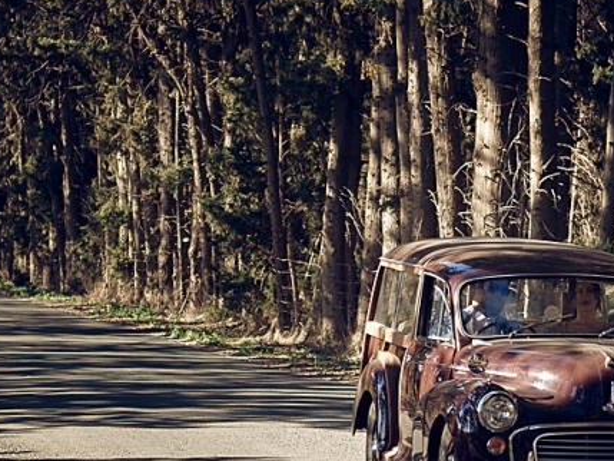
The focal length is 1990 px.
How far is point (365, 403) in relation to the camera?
55.1 feet

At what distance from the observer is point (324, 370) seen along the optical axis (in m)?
33.5

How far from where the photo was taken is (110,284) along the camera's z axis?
65.5m

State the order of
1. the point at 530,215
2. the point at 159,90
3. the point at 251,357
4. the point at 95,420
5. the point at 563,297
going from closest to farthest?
the point at 563,297, the point at 95,420, the point at 530,215, the point at 251,357, the point at 159,90

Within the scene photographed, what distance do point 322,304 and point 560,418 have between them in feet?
90.1

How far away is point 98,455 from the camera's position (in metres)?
19.2

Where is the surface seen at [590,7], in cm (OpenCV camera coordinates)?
(441, -346, 3093)

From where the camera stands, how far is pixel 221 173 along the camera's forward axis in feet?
154

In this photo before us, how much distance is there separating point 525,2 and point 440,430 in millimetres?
18225

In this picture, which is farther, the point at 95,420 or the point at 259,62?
the point at 259,62

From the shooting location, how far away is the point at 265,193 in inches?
1872

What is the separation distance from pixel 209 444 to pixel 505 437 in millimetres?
7236

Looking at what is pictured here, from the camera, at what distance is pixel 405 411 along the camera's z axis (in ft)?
49.8

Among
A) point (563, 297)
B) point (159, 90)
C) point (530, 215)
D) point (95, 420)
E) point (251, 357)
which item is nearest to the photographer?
point (563, 297)

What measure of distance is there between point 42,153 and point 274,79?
1470 inches

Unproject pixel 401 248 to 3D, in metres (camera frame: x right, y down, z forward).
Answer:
(0.81, 0.15, 17.10)

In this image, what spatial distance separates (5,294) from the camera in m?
74.9

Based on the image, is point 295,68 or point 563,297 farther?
point 295,68

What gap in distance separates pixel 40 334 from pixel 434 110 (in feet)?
41.0

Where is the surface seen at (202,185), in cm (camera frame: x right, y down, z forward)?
(-265, -114, 5096)

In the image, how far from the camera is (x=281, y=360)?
36.2 m

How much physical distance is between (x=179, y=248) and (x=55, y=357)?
850 inches
